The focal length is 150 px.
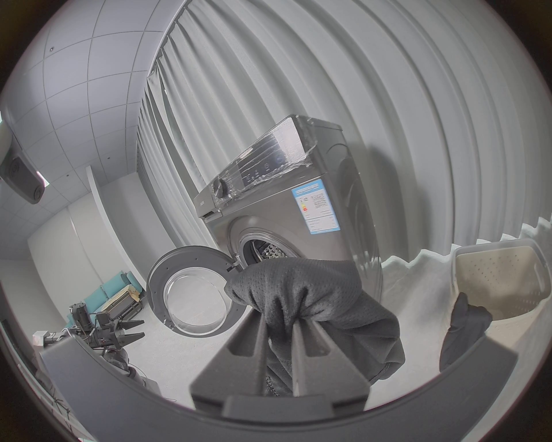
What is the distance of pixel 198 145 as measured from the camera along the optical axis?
1.209 m

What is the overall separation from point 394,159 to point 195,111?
151.2 centimetres

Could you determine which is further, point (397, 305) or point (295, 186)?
point (397, 305)

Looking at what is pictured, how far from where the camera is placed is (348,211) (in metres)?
0.321

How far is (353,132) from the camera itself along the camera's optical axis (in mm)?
629

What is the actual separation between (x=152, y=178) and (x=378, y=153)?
296.0 centimetres

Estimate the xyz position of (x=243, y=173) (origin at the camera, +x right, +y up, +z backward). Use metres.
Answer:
(-0.081, 0.115, -0.359)

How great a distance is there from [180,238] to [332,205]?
282.4 cm

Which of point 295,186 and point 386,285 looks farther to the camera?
point 386,285

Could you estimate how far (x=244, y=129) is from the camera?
0.937 metres

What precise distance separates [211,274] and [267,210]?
1.363ft

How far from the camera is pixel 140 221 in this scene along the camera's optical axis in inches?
120.29

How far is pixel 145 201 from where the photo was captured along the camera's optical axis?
10.493 feet

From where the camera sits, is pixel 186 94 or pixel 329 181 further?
pixel 186 94

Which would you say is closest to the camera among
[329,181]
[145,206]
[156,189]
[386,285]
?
[329,181]

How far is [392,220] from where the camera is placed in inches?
27.33

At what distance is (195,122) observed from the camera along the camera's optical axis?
108.2 centimetres

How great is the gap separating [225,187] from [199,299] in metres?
0.500

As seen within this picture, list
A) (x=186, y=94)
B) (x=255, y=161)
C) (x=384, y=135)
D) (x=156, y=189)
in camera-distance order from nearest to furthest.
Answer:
(x=255, y=161) < (x=384, y=135) < (x=186, y=94) < (x=156, y=189)

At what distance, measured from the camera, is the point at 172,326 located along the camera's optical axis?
50.7cm

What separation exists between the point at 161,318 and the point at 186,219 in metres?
1.520

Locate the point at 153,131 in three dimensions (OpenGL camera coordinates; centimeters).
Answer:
(-152.0, 109.7, -134.2)

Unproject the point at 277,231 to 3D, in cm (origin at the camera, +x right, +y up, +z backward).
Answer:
(0.3, -3.1, -40.9)
